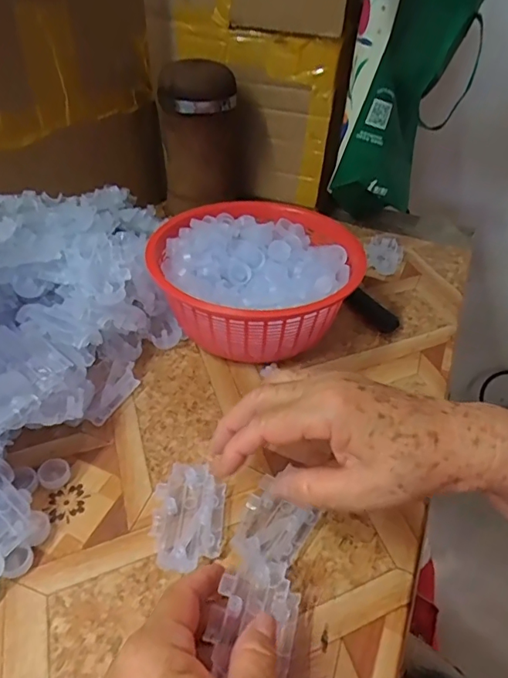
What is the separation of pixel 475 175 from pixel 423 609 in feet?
3.06

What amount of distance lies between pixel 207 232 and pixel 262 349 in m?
0.14

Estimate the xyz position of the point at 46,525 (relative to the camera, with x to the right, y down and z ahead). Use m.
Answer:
(-0.132, 0.119, 0.327)

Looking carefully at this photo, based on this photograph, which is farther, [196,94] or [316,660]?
[196,94]

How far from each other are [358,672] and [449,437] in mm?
134

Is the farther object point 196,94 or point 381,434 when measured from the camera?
point 196,94

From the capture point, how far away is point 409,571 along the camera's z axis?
1.032ft

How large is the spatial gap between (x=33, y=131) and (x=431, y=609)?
2.685 feet

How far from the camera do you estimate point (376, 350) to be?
482 millimetres

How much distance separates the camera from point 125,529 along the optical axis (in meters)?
0.33

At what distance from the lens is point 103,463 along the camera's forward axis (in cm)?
36.9

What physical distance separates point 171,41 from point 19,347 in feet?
1.48

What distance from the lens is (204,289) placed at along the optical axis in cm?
43.7

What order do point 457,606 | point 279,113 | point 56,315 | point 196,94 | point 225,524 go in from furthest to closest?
point 457,606 → point 279,113 → point 196,94 → point 56,315 → point 225,524

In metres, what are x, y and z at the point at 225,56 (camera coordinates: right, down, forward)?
(-0.034, -0.342, 0.623)

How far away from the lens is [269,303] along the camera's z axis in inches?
17.05

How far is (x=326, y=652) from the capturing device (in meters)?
0.28

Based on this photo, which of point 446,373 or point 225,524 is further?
point 446,373

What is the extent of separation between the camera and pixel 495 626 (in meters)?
1.02

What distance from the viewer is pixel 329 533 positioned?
334 mm

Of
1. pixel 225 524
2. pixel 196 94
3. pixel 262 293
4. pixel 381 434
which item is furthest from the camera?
pixel 196 94

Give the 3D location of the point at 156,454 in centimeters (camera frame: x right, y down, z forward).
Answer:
(-7.2, 8.5, 37.8)

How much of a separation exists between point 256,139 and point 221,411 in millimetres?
400
